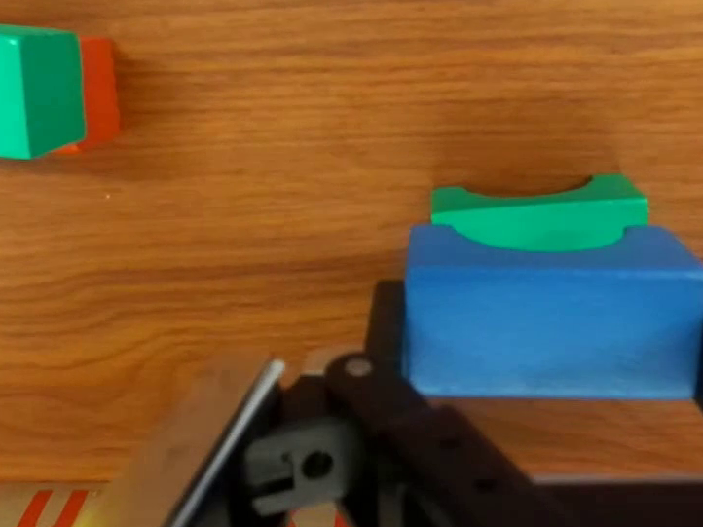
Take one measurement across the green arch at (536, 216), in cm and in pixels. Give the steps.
Real size ≈ 5.1 cm
Opposite edges: (436, 224), (647, 208)
Size in the image = √((647 − 436)² + (224 − 208)²) = 212 px
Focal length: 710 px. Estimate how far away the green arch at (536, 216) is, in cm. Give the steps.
Depth = focal length × real size / size in the image = 710 × 5.1 / 212 = 17.1 cm
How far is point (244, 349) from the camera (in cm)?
26.4
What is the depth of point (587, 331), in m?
0.147
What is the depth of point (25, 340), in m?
0.266
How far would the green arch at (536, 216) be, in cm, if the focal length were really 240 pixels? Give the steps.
Depth = focal length × real size / size in the image = 240 × 5.1 / 212 = 5.8 cm
